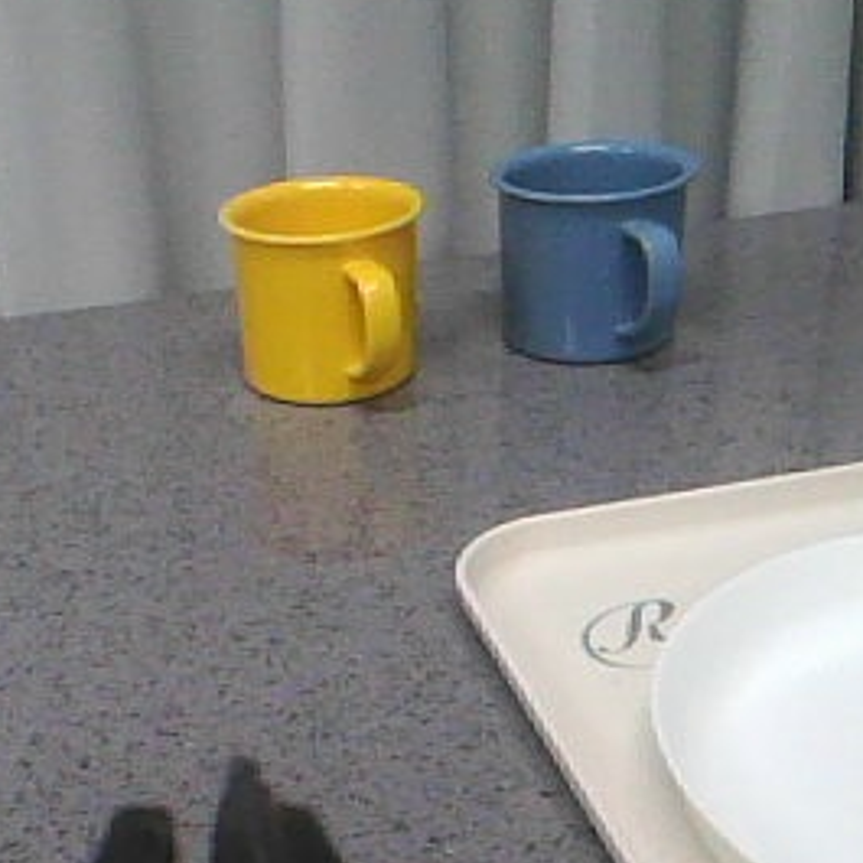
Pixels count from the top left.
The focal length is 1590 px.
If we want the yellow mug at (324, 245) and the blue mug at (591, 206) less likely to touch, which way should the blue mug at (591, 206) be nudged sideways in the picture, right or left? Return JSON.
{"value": "right"}
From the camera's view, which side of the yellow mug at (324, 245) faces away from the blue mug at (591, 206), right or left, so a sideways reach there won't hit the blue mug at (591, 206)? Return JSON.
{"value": "left"}
